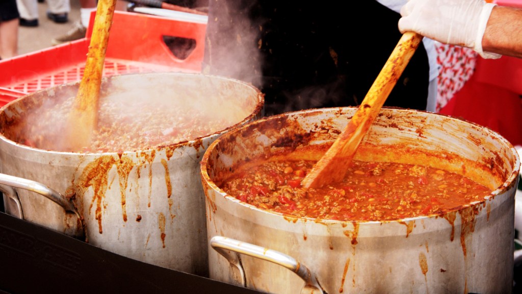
Is the wooden stirring paddle near (362, 118) or is the sneaker near (71, 34) the farther one from the camera?
That would be the sneaker.
